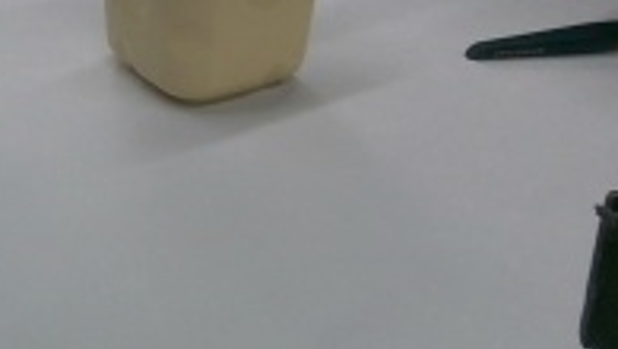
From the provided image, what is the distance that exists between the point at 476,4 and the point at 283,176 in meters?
0.267

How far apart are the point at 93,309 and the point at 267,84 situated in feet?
0.547

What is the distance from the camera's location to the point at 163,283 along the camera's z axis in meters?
0.214

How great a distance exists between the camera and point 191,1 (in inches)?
11.05

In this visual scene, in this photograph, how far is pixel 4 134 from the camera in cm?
27.1

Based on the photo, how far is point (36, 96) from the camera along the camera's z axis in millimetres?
302

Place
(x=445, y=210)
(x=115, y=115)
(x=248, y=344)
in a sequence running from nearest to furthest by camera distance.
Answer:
(x=248, y=344)
(x=445, y=210)
(x=115, y=115)

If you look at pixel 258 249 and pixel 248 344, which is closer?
pixel 248 344

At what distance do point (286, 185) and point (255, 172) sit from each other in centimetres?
1.5

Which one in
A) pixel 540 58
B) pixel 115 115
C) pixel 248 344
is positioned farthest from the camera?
pixel 540 58

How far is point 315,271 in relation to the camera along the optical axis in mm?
231

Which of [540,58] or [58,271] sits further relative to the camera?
[540,58]

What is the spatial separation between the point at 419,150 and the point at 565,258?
0.251ft

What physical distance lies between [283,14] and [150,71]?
0.066 meters

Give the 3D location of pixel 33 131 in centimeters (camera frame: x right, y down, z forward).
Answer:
(-11.7, -1.8, 27.8)

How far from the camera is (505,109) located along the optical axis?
353mm

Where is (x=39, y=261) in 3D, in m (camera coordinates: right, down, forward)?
(-0.088, 0.028, 0.213)

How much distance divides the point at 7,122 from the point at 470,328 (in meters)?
0.201

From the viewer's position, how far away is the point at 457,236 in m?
0.259

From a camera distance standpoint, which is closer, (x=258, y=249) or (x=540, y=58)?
(x=258, y=249)

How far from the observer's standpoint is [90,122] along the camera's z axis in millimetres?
291

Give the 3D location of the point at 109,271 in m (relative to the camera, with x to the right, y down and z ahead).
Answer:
(-0.064, 0.031, 0.215)

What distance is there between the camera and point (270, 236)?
24.2cm
